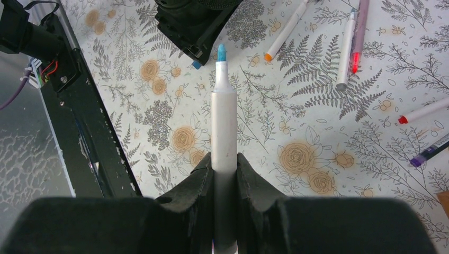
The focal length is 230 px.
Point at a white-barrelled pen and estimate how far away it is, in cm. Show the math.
Position in the image: (224, 122)
Edge pixels: (211, 149), (236, 148)
Size in pixels = √((236 - 211)² + (149 - 148)²) = 25 px
Physical size ≈ 1.2 cm
Distance = focal length × physical size / size in pixels = 230 × 1.2 / 25 = 11.0 cm
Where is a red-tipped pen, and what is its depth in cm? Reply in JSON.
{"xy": [424, 112], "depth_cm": 25.3}
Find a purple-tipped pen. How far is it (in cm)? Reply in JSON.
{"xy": [431, 150], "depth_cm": 24.4}
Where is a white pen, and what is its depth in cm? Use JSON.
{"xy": [346, 47], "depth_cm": 28.8}
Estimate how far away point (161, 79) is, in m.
0.393
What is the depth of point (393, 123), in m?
0.266
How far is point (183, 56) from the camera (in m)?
0.385
